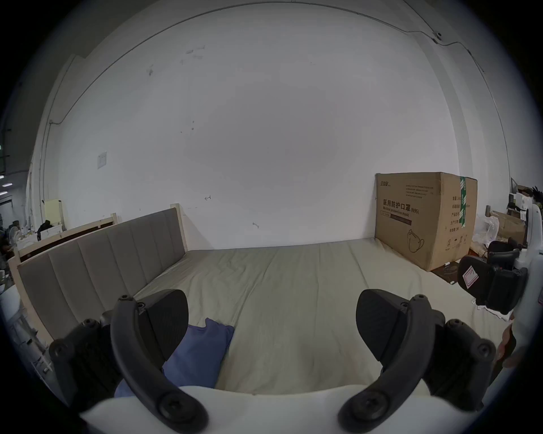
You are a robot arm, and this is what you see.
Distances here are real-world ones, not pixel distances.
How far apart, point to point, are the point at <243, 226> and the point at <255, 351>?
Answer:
33.8 inches.
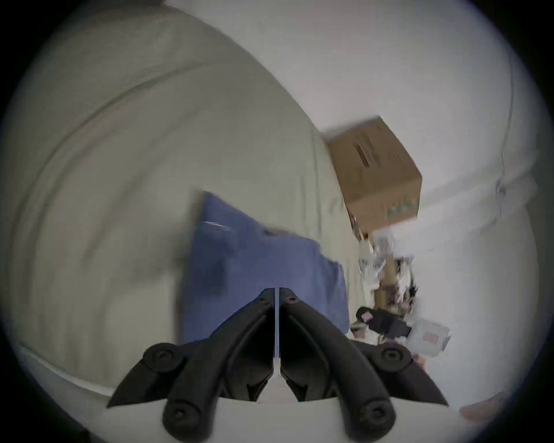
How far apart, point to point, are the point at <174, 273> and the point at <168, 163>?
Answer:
4.5 inches.
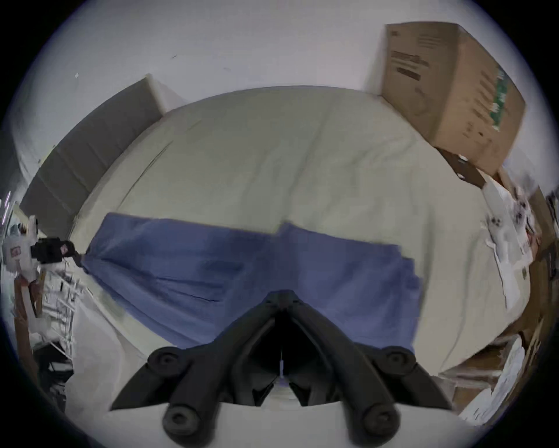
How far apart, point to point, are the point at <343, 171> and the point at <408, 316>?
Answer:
10.6 inches.
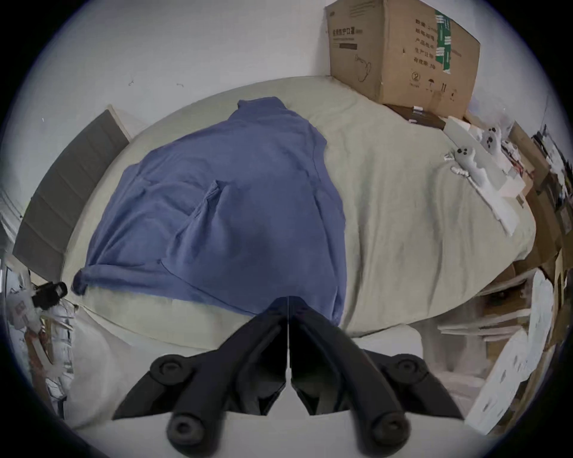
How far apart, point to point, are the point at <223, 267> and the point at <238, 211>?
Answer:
3.0 inches.
